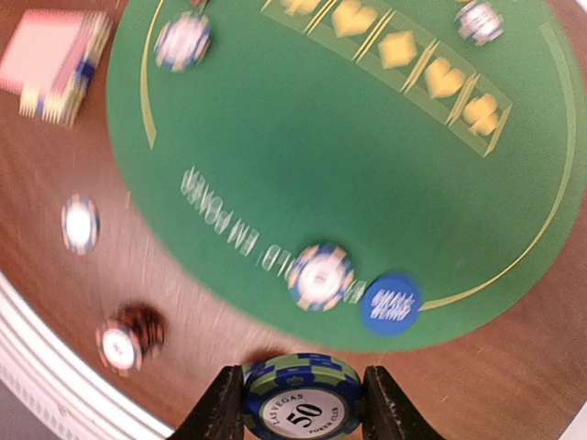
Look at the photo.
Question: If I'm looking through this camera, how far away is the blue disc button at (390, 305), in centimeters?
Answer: 22.1 cm.

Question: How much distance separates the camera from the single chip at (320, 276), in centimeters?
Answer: 20.5 cm.

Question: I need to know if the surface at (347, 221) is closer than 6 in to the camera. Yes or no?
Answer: No.

